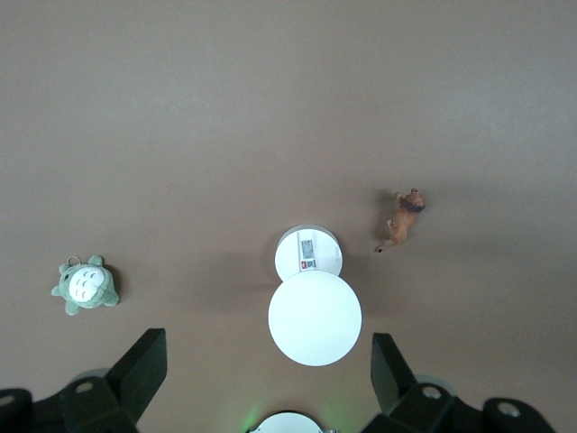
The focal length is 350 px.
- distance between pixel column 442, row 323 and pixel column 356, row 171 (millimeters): 338
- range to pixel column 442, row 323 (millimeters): 668
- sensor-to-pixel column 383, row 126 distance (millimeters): 590
